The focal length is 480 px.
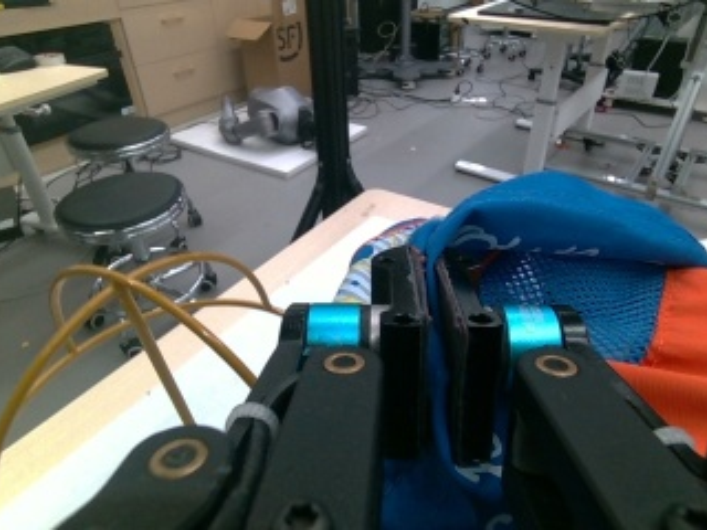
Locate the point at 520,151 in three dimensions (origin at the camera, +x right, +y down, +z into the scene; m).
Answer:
(0.873, -0.595, 2.465)

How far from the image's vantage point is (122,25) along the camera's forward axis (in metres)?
2.38

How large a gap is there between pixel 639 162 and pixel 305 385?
247.9 centimetres

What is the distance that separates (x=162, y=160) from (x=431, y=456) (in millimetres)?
2621

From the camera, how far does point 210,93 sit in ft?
9.53

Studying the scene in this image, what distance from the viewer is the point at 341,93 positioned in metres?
1.41

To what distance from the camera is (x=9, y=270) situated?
1720 mm

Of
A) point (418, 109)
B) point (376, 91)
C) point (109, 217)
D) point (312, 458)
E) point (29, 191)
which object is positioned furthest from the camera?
point (376, 91)

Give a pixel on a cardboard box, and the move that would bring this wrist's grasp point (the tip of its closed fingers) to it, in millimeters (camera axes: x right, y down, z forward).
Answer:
[277,51], offset (-441, -1210, 2604)

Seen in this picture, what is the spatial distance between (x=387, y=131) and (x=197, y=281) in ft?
5.33

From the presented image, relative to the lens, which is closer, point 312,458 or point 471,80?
point 312,458

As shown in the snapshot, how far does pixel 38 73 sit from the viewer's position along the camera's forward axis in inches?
56.65

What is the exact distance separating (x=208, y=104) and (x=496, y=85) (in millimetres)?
1980

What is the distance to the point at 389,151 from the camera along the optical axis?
2.50m

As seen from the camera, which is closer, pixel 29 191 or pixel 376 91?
pixel 29 191

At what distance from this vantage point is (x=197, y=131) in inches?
106.18

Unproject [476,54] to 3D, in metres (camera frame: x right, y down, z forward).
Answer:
(0.982, -1.687, 3.778)

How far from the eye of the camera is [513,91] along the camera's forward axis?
3.27m
